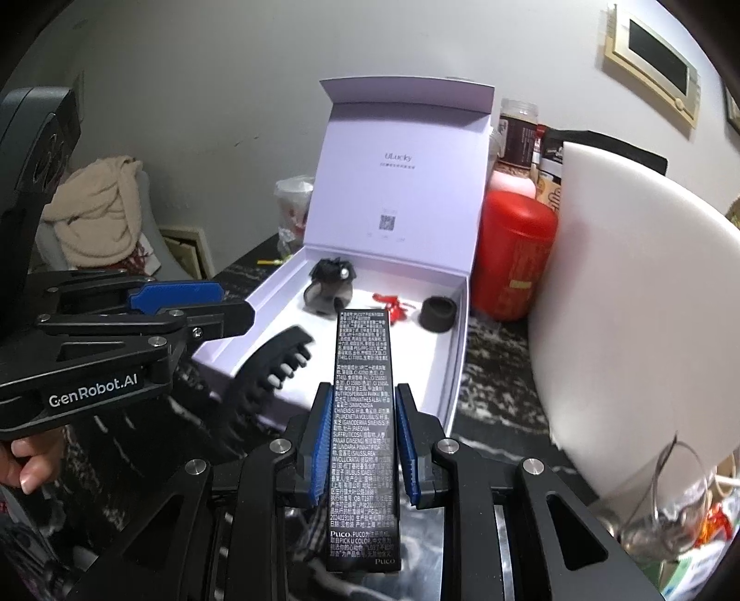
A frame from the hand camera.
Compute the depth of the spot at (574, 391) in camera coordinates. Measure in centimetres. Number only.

20.4

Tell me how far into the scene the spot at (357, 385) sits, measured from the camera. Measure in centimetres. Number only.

11.4

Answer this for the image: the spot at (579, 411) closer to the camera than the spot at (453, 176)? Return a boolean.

true

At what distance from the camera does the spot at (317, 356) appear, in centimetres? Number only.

29.9

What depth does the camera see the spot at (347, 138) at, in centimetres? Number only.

33.5

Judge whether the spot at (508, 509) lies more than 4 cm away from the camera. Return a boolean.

true

